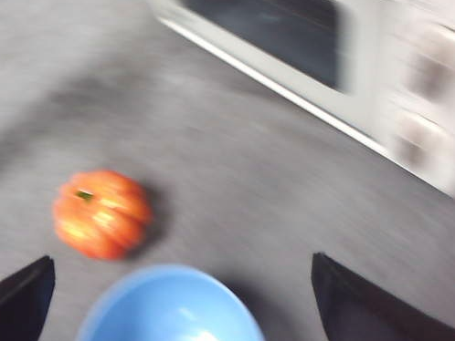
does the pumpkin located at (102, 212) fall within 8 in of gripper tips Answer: No
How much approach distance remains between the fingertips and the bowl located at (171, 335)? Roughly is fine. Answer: Along the gripper's pointing direction, the bowl located at (171, 335) lies ahead of the fingertips by 16 cm.
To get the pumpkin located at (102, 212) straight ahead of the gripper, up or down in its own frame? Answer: In the end effector's frame, the vertical direction toward the pumpkin located at (102, 212) is down.
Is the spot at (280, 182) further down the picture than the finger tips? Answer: No.
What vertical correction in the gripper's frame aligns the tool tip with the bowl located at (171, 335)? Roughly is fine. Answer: For the arm to point straight at the bowl located at (171, 335), its up/down shift in the end effector's frame is 18 cm down.
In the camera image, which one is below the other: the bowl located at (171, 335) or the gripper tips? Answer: In the camera image, the bowl located at (171, 335) is below the gripper tips.
